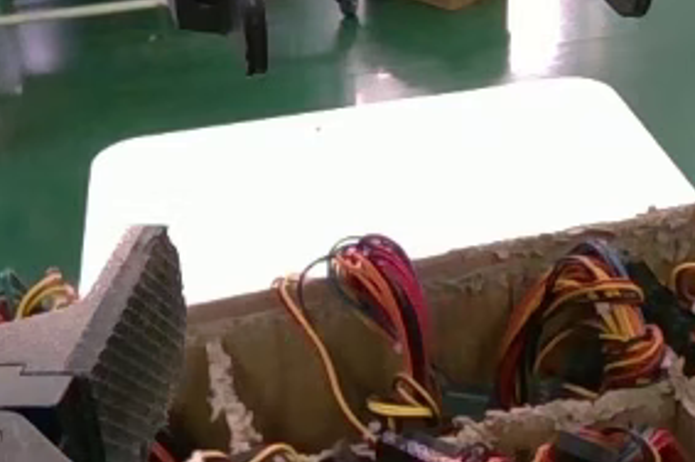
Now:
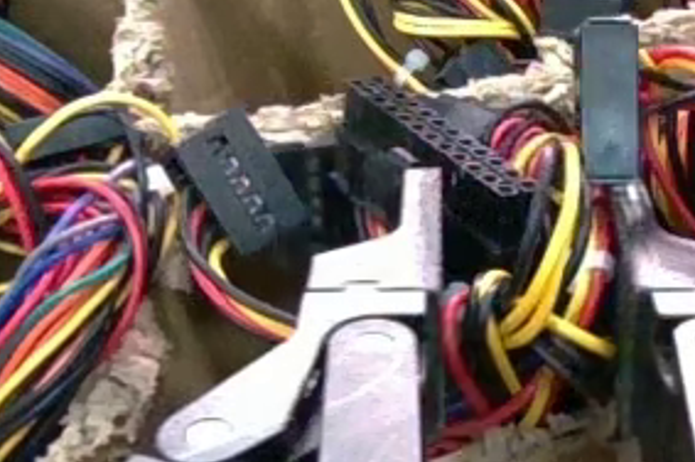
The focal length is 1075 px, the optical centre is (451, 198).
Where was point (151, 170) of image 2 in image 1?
out of view
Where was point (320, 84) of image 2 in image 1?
[290, 436]
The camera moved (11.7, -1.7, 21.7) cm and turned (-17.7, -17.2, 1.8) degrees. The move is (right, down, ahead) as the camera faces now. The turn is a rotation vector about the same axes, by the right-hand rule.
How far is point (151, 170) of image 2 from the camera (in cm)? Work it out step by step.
Match in image 1: out of view, so can't triangulate
Estimated depth: about 19.2 cm
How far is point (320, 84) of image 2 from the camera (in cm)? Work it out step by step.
Match in image 1: (290, 436)
Lens distortion: small
Without the rotation = (290, 436) rotated by (17.7, 17.2, -1.8) degrees = (620, 97)
Shift in x = 620 - 320 = 300 px
Pixels from centre = 620 - 451 = 169 px
Depth = (focal length * move right - pixels from centre * move ahead) / shift = (1075 * 11.7 - 169 * 21.7) / 300 = (12577.5 - 3667.3) / 300 = 8910.2 / 300 = 29.7 cm
